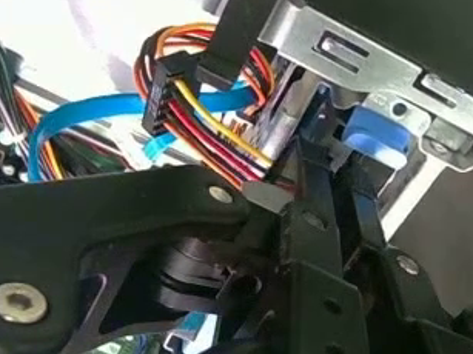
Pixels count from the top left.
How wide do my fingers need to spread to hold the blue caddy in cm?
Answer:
1 cm.
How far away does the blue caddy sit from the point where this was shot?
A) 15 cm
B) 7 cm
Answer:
A)
